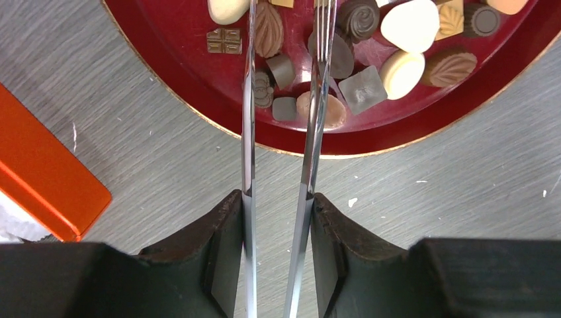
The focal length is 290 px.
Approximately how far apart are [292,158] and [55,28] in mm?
191

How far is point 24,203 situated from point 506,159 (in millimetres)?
376

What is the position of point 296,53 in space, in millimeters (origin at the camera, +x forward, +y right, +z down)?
(199, 11, -75)

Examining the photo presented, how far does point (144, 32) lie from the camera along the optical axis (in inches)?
7.17

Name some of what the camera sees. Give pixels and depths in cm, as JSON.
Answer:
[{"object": "chocolates", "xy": [410, 25], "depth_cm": 17.6}]

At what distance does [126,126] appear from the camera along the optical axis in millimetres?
225

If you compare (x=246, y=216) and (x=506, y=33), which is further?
(x=506, y=33)

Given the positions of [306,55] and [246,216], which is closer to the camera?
[246,216]

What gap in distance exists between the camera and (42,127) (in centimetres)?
21.9

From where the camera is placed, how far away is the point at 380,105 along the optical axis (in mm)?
219

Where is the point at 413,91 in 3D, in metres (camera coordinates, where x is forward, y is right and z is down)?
(0.215, 0.100, -0.053)

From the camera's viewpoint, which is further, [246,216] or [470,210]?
[470,210]

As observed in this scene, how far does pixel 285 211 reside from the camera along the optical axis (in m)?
0.27

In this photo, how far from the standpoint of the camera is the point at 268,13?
17.5 cm

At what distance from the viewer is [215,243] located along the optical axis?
0.08m

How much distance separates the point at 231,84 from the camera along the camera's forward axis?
0.21 meters

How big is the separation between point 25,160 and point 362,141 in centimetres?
24.1

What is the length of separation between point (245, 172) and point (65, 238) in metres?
0.15
